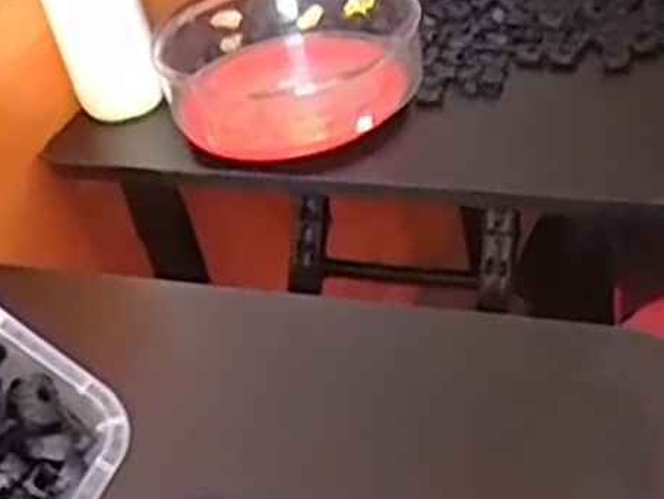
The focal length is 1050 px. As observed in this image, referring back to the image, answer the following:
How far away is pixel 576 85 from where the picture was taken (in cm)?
81.0

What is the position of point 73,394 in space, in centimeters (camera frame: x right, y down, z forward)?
(-10.8, 6.1, 46.4)

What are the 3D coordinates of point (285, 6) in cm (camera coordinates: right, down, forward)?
(-3.7, -20.1, 87.2)

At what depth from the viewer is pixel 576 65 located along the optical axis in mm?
829

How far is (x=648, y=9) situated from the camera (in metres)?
0.849

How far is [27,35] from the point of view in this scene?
849 mm

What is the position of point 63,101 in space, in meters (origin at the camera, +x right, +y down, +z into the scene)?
(-0.213, -0.120, 0.872)

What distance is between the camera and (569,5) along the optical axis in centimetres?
88.2

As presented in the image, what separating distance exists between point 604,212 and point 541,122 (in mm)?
110

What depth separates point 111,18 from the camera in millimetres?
801

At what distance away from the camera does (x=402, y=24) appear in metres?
0.850

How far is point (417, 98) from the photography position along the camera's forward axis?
0.812 metres

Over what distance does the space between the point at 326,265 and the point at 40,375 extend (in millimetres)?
474

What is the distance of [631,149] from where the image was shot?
691 millimetres
